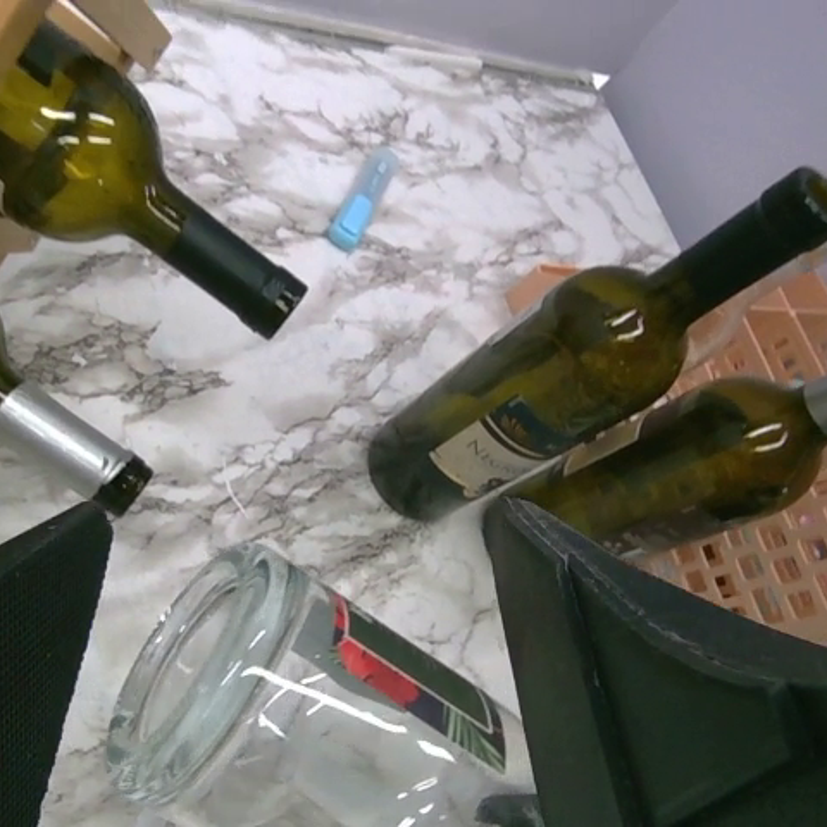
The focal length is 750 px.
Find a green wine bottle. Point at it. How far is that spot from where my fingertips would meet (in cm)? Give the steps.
Where the fingertips would meet: pixel (297, 517), depth ≈ 14.9 cm
Green wine bottle: pixel (715, 466), depth ≈ 36.5 cm
Ahead = object depth − fingertip depth = 36.5 − 14.9 = 21.6 cm
Right of the fingertips ≈ 19.5 cm
Down from the fingertips ≈ 0.3 cm
Total distance = √(ahead² + right² + down²) = √(21.6² + 19.5² + 0.3²) = 29.1 cm
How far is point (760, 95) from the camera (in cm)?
75.8
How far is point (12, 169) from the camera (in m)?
0.279
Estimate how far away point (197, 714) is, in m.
0.226
